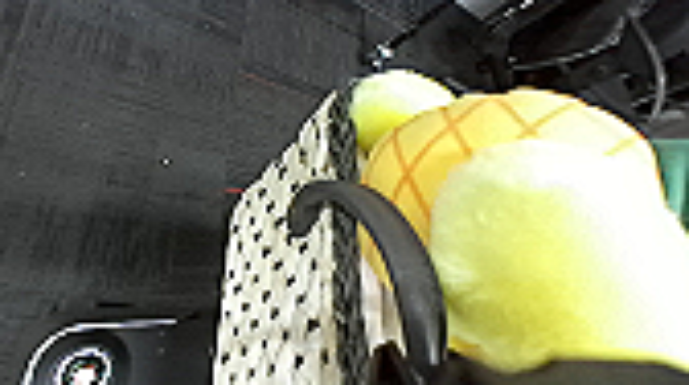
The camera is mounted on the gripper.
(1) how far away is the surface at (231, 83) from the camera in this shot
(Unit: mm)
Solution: 923 mm.
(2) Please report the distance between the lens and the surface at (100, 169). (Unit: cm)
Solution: 71.3 cm.
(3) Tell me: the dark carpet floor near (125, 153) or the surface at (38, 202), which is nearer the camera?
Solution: The surface at (38, 202).
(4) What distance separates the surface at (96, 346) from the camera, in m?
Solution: 0.649 m.
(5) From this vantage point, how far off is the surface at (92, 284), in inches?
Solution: 26.1 in.
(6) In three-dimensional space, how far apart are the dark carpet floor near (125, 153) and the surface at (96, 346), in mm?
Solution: 368 mm.
